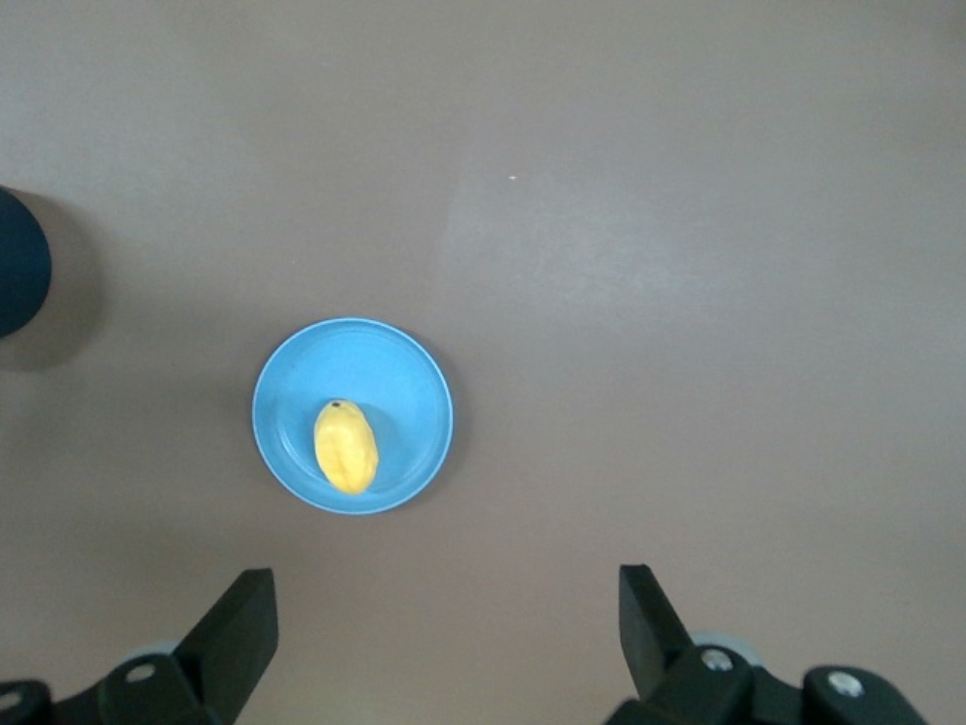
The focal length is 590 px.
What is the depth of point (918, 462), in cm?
60.9
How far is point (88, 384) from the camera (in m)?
0.590
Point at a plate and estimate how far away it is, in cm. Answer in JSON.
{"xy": [359, 361], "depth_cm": 58.5}
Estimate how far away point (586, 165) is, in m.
0.568
